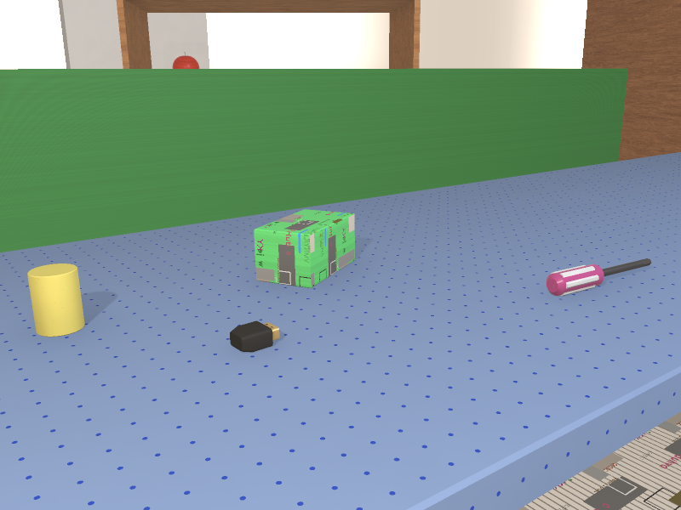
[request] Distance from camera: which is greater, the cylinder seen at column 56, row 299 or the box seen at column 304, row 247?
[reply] The box.
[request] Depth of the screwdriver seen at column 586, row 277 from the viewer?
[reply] About 45.4 cm.
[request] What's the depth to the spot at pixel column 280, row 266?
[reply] About 48.0 cm.
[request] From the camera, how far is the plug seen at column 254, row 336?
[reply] About 36.1 cm.
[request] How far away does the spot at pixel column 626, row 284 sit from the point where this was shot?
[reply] About 47.6 cm.
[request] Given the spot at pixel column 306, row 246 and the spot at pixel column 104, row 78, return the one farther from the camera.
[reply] The spot at pixel column 104, row 78.
